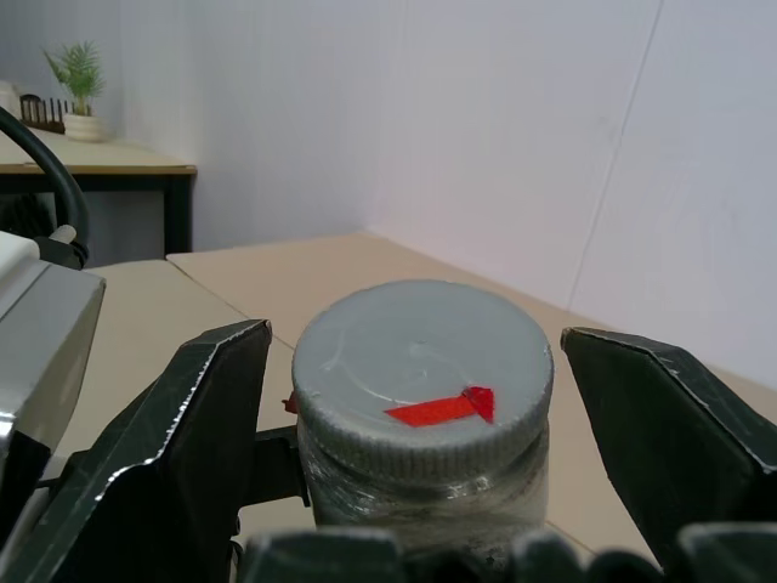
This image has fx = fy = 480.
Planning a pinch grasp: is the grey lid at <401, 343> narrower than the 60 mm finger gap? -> yes
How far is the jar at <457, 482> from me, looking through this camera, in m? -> 0.067 m
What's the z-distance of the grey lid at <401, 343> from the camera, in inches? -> 3.2 in
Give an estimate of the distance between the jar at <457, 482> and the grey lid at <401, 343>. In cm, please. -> 2.4 cm
